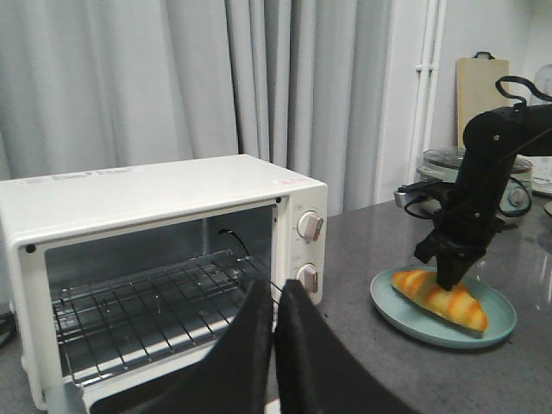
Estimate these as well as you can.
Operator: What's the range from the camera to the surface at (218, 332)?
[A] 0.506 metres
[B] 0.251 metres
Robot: [A]
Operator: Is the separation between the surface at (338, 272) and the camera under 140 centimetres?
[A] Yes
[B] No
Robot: [A]
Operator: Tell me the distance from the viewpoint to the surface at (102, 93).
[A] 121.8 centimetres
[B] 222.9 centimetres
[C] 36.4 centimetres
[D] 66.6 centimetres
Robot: [D]
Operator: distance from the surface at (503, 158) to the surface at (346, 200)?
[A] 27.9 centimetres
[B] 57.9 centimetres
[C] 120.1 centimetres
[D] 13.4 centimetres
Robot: [B]
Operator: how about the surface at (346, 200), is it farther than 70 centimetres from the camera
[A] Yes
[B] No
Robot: [A]
